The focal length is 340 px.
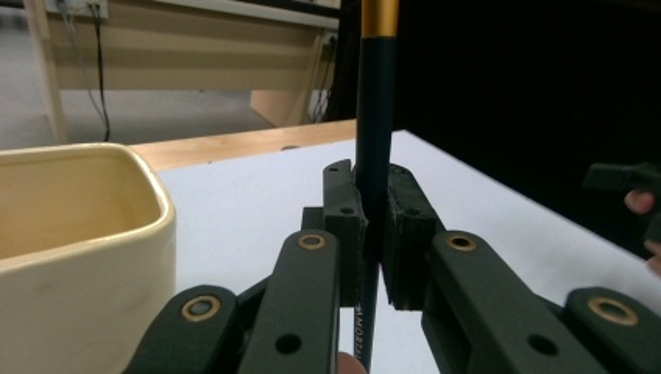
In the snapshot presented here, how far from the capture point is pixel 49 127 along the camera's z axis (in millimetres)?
1667

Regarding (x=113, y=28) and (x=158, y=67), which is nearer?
(x=113, y=28)

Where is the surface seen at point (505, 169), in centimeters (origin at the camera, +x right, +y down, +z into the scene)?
(51.8, -5.3, 99.5)

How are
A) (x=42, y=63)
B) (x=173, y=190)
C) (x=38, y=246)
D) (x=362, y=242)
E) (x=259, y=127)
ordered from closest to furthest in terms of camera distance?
(x=362, y=242) < (x=38, y=246) < (x=173, y=190) < (x=42, y=63) < (x=259, y=127)

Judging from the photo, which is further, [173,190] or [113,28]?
[113,28]

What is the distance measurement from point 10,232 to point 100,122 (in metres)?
1.949

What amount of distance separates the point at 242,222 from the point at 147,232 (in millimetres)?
191

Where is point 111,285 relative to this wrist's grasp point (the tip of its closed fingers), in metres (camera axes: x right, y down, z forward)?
(-0.100, 0.039, 0.026)

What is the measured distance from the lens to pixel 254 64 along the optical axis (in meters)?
1.667

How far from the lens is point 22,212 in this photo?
172 mm

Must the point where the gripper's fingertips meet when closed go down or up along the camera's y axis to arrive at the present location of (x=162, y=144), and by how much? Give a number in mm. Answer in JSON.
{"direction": "up", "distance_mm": 60}

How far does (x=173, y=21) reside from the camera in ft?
4.413

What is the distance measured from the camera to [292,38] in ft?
5.553

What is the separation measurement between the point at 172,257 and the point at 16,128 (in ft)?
6.673

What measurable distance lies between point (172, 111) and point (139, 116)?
7.71 inches

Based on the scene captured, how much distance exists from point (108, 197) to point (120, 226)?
21 mm

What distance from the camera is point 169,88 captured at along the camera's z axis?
1.484 metres

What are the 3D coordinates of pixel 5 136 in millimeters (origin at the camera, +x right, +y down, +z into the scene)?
(-1477, -231, 1529)

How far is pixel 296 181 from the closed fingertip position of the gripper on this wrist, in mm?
305

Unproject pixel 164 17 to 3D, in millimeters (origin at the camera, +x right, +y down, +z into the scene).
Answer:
(-653, -666, 1321)

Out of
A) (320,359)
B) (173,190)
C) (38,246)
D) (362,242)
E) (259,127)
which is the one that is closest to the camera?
(320,359)

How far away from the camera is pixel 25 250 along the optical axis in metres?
0.182

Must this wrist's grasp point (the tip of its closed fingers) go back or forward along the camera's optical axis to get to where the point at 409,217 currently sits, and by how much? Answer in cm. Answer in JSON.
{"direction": "back", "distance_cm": 3.1}

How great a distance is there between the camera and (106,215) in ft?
0.649

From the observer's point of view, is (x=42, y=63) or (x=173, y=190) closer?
(x=173, y=190)

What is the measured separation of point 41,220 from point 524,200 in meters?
0.555

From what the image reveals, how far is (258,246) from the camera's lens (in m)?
0.305
